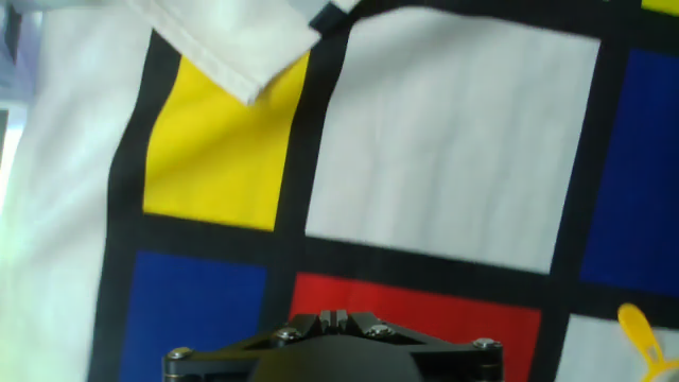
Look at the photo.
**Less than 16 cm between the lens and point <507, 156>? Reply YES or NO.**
NO.

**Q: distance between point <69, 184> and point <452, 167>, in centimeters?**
24.3 cm.

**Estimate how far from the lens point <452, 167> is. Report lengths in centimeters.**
31.3 cm.

